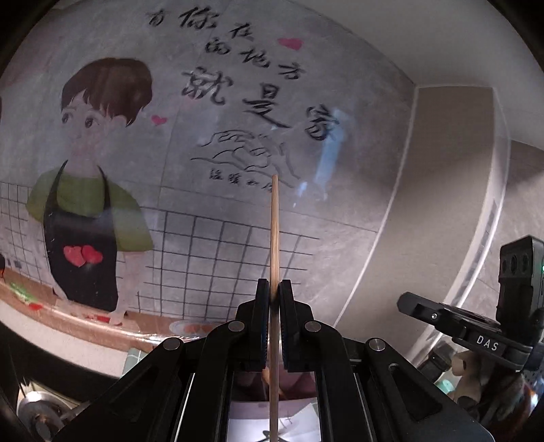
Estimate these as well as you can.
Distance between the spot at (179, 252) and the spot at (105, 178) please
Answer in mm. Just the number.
152
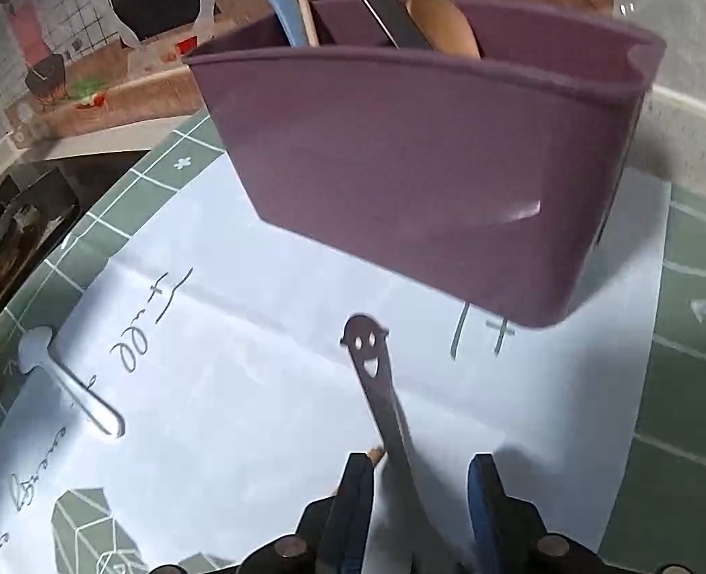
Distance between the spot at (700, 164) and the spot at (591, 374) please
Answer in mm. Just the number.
172
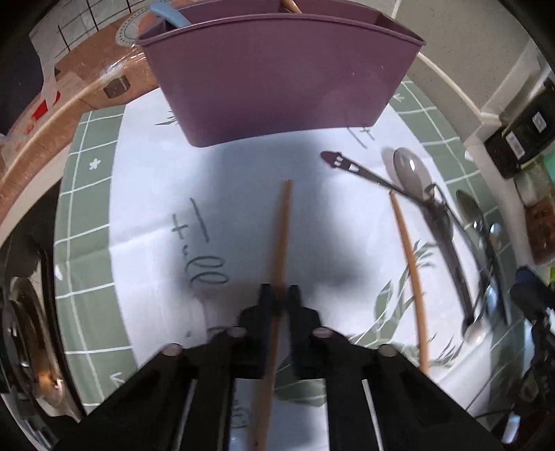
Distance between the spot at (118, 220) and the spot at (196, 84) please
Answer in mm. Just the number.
116
